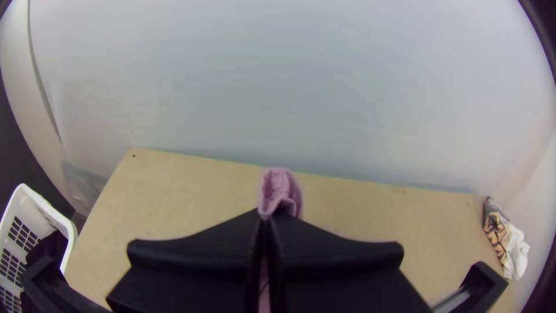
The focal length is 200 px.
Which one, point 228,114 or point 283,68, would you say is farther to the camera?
point 228,114

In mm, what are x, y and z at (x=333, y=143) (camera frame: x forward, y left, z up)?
(351, -127, 31)

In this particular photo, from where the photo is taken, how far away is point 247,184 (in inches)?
13.40

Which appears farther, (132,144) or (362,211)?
(132,144)

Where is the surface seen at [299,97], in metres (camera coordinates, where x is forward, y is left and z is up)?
(0.300, -0.055, 0.099)

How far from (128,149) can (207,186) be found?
0.764 ft

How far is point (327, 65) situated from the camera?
26.1 cm

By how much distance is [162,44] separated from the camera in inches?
9.53

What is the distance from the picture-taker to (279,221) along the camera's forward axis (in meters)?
0.077

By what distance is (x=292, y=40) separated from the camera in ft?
0.790

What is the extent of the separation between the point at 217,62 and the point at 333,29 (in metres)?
0.177

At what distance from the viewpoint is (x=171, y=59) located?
0.856ft

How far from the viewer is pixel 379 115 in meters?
0.305

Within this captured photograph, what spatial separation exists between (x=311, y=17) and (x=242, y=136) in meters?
0.229

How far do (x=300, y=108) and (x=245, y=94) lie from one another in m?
0.091

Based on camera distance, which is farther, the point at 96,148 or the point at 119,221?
the point at 96,148

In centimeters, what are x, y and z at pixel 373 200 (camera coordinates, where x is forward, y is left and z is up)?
(33.4, -20.9, -7.7)

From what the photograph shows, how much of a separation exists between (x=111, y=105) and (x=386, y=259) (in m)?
0.462

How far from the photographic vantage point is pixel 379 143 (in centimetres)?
34.2

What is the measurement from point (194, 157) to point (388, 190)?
402 mm

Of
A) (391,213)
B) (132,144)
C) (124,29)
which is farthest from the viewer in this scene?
(132,144)

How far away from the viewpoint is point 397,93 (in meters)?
0.273

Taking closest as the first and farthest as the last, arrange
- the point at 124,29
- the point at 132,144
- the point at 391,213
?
the point at 124,29 < the point at 391,213 < the point at 132,144
